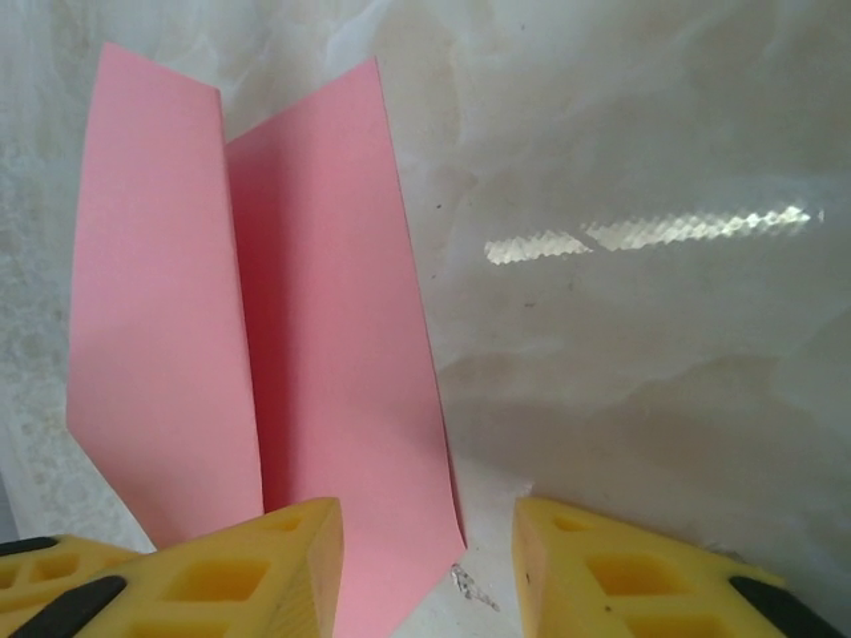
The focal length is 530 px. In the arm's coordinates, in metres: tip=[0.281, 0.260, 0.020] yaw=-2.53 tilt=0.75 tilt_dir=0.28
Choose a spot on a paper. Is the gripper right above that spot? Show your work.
Paper: at (146, 448)
Going straight down, the gripper lands at: (464, 498)
Offset right in the image ≈ -0.072 m
Offset up in the image ≈ -0.002 m
Image right, in the arm's axes = (cos(yaw), sin(yaw)) = (cos(-2.53), sin(-2.53)) = (-0.819, -0.574)
Image up, in the arm's axes = (-sin(yaw), cos(yaw)) = (0.574, -0.819)
Move = offset right × image right + offset up × image up = -0.072 × (-0.819, -0.574) + (-0.002) × (0.574, -0.819) = (0.058, 0.043) m
New position = tip + move = (0.281, 0.260) + (0.058, 0.043) = (0.339, 0.303) m
Length of the move = √(0.058² + 0.043²) = 0.072 m
Lined up (within 0.02 m)? 0.072 ≥ 0.02, so no
